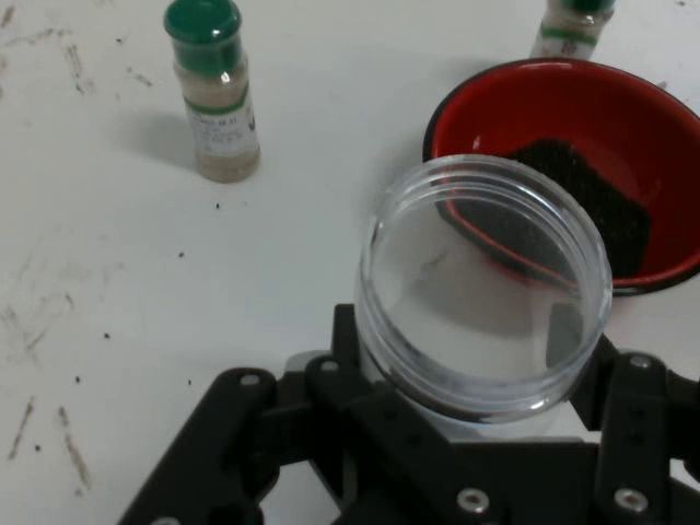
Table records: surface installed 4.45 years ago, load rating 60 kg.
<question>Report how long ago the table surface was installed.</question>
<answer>4.45 years ago</answer>
<question>Taking depth into account, what's the distance between the spot at pixel x=442, y=20 and the spot at pixel x=46, y=230? No need to be exact. Tell me briefly.</question>
<answer>Around 303 millimeters.</answer>
<question>what is distance between the spot at pixel x=307, y=408 and the bowl @ x=613, y=154
No need to be exact. Tell me briefly.</question>
<answer>~308 millimeters</answer>
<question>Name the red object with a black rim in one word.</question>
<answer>Bowl</answer>
<question>Depth estimate for the bowl @ x=613, y=154, please. No need to be exact. Tell me briefly.</question>
<answer>Estimated at 385 millimeters.</answer>
<question>Give me the depth of the spot at pixel x=24, y=502. No need to be exact. Tell me briefly.</question>
<answer>293 millimeters from the camera.</answer>
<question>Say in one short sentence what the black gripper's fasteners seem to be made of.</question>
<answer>They seem to be made of metal.</answer>
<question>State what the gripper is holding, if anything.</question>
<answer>a clear, open plastic jar</answer>
